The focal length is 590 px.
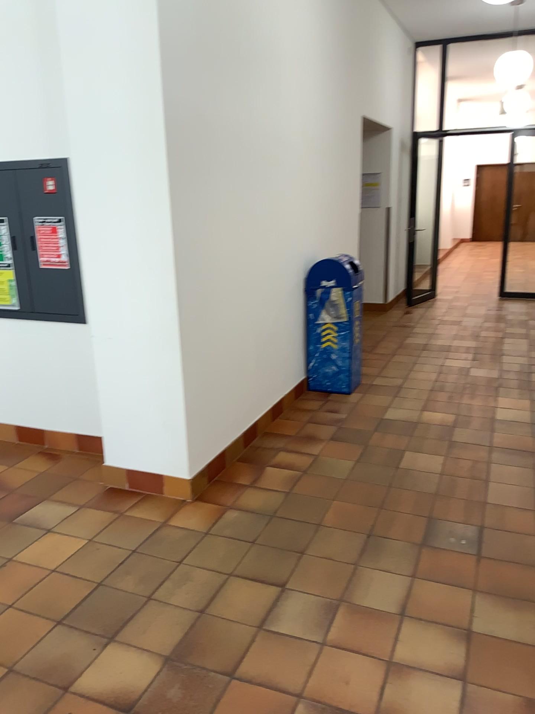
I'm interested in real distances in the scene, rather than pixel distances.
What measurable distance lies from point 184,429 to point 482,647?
5.51 ft

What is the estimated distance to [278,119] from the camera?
3896mm

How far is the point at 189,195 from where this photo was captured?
294cm

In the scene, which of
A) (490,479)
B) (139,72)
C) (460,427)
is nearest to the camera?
(139,72)

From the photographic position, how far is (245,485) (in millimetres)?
3301

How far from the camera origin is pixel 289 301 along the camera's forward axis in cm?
435

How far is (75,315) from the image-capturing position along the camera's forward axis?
369 cm

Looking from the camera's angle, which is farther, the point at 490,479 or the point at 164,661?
the point at 490,479

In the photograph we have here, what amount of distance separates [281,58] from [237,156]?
972 mm

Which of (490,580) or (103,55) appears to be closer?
(490,580)

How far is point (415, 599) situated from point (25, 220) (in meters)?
3.01

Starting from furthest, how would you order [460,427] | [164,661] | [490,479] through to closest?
[460,427] > [490,479] > [164,661]

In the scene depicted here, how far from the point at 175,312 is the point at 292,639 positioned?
1564 mm

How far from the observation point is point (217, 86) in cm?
309

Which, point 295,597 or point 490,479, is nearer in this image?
point 295,597

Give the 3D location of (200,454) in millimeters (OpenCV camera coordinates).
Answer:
(-364, 583, 3277)

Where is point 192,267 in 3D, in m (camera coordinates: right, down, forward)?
(-0.38, -0.41, 3.01)

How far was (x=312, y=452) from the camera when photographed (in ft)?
12.2

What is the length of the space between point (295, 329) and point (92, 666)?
2869 mm

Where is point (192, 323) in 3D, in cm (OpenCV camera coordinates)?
(-38, -13, 306)

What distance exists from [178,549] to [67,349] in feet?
5.38

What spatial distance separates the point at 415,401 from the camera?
4.52 meters

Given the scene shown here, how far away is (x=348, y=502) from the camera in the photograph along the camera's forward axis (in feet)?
10.2
